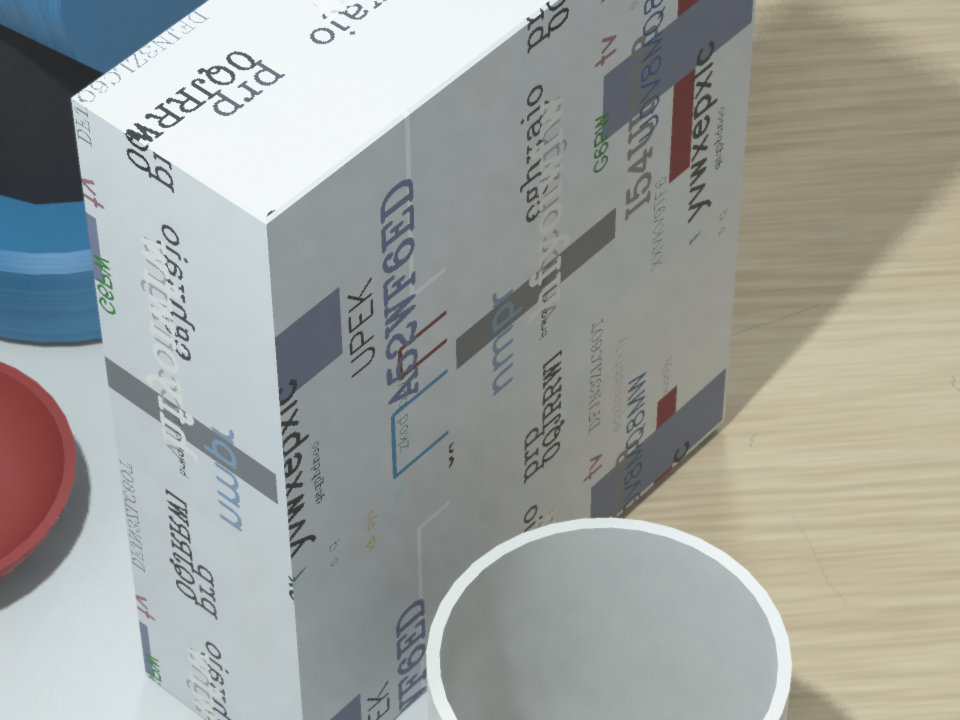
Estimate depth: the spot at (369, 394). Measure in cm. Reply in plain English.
I'd say 74.4 centimetres.
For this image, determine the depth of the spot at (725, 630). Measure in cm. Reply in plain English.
It's about 78.1 centimetres away.
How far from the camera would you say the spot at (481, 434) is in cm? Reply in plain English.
79.7 centimetres from the camera.
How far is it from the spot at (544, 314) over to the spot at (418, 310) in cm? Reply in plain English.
~5.6 centimetres
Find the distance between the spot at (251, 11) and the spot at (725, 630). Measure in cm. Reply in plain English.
18.6 centimetres
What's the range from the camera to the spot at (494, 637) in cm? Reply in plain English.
It's roughly 78.8 centimetres from the lens.
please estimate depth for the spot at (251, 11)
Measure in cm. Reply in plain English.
Depth: 71.8 centimetres.
